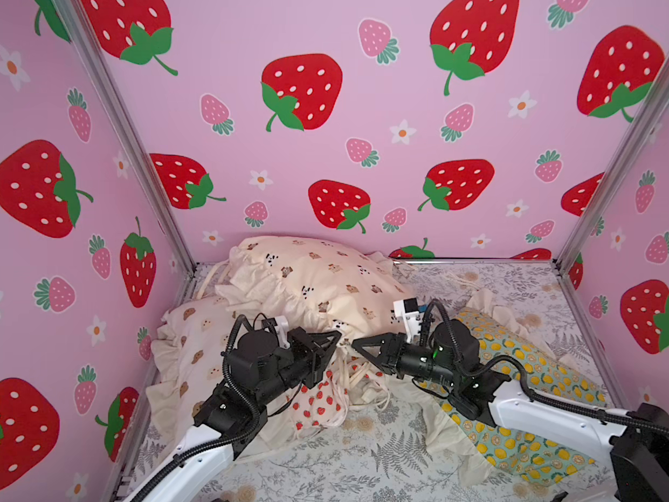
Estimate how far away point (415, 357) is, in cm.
68.6
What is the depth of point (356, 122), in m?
0.94
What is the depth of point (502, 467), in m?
0.80
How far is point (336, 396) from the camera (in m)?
0.91
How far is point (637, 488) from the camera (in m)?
0.44
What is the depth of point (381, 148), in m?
0.99
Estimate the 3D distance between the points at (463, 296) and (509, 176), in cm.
35.2
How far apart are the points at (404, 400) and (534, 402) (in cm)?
43.2
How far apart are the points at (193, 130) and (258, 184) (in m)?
0.20
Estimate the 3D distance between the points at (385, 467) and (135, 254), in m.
0.80
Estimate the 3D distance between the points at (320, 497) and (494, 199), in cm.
88.6
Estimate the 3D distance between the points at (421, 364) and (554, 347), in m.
0.56
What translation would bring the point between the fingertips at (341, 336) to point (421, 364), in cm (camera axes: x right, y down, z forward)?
14.1, 4.4, -6.1
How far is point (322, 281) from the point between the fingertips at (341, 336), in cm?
16.9
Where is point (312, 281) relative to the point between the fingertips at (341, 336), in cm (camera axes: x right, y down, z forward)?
-6.8, -10.9, 11.3
